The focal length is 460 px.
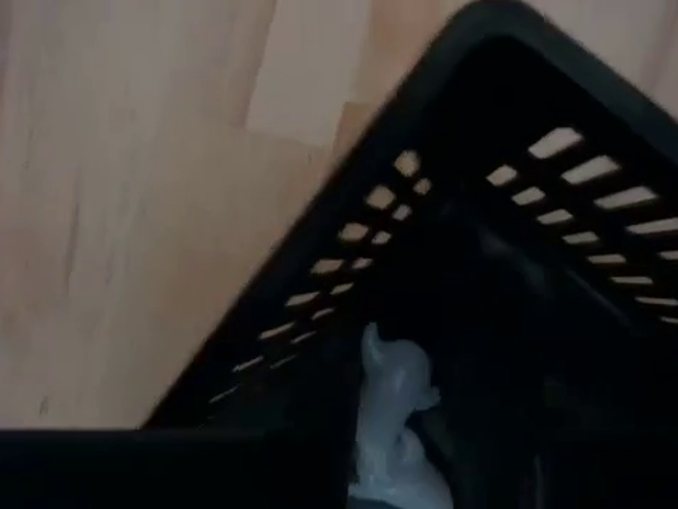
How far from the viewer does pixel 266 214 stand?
0.115 m

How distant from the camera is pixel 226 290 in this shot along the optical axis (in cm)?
11.8

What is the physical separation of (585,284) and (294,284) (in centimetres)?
7.6

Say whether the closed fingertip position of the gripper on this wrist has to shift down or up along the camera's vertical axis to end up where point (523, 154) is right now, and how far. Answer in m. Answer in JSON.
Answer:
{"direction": "up", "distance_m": 0.038}

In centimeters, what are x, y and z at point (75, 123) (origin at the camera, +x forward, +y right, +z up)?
(12.0, -6.7, 3.3)

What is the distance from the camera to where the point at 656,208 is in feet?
0.217

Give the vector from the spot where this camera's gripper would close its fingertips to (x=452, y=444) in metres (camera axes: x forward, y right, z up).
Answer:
(0.000, 0.011, -0.026)

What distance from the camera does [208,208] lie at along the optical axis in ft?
0.383

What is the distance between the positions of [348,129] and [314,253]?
0.186ft

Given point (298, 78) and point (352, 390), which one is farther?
point (298, 78)

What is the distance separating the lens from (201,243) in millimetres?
118

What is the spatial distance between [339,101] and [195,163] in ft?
0.128

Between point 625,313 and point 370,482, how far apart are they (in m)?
0.073

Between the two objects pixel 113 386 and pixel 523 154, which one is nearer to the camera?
pixel 523 154

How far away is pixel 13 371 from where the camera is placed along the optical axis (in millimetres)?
128

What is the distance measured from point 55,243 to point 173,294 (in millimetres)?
34

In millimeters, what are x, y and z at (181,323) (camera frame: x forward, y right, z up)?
(120, -40, -18)

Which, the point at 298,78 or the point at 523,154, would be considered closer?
the point at 523,154

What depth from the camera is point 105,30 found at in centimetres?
11.7

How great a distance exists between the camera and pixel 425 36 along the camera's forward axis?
106 mm

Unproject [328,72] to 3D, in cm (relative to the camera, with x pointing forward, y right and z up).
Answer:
(11.0, -0.2, 4.3)

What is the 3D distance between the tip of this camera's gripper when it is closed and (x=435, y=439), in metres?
0.026

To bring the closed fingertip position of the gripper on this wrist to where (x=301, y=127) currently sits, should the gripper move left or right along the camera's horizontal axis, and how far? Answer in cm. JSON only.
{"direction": "left", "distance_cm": 2.6}

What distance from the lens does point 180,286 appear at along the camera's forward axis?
119mm
